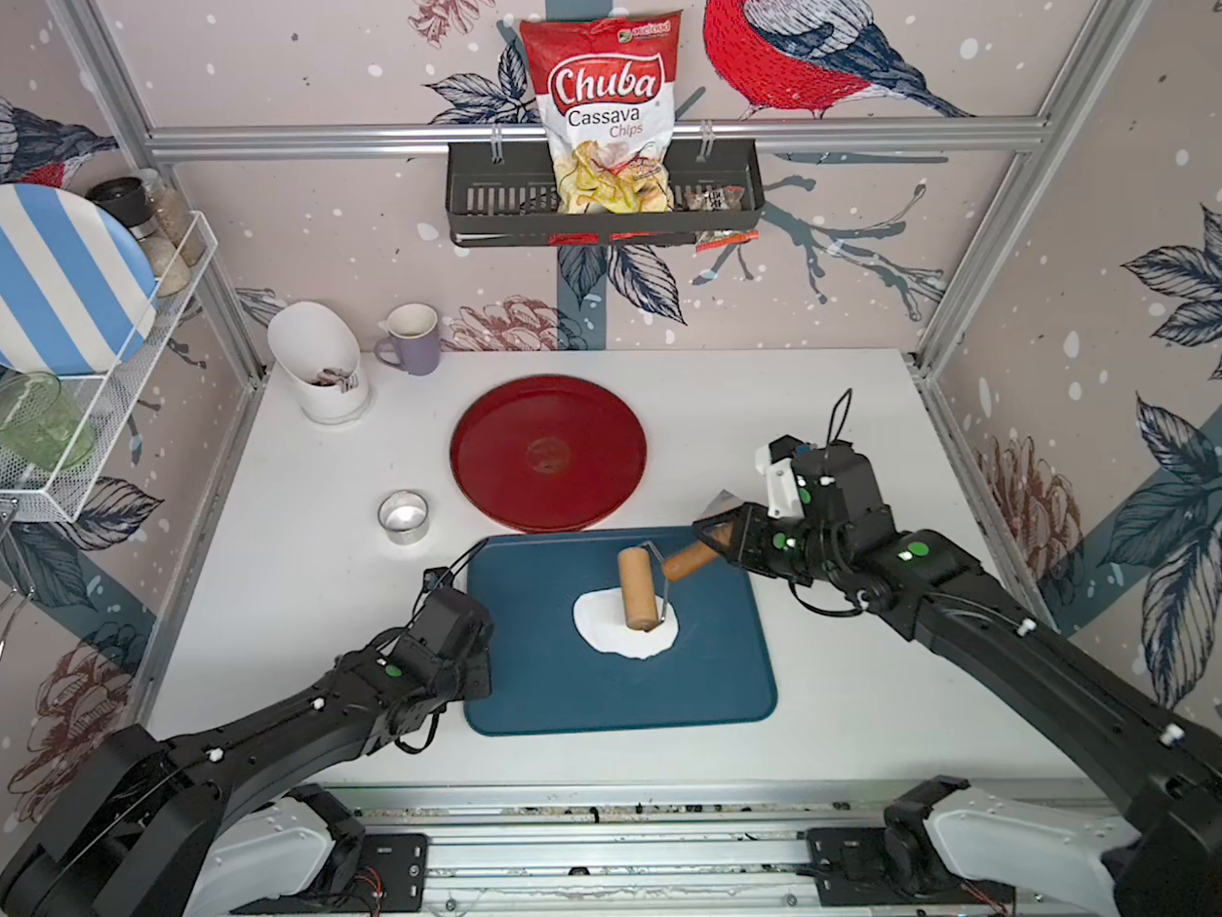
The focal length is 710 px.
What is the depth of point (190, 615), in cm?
95.1
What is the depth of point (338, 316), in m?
1.10
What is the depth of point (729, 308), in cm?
123.4
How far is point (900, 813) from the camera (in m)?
0.67
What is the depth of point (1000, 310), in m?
1.09
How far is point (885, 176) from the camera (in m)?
1.05
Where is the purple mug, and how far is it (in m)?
(409, 339), 1.162 m
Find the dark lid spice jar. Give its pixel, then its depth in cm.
(133, 201), 80.4 cm
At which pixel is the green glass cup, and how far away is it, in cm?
(34, 412), 71.9 cm
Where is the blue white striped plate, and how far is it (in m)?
(50, 281), 0.745 m
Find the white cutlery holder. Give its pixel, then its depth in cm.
(317, 349), 111.0 cm
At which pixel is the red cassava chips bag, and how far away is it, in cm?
(606, 84), 81.2 cm
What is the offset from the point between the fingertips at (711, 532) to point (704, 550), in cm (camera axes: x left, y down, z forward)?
1.3, 1.7, -2.6
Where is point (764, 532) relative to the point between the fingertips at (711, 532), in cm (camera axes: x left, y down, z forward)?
-3.2, -1.5, -9.9
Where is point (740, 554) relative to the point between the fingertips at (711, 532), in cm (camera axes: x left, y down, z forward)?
-0.4, 0.5, -11.2
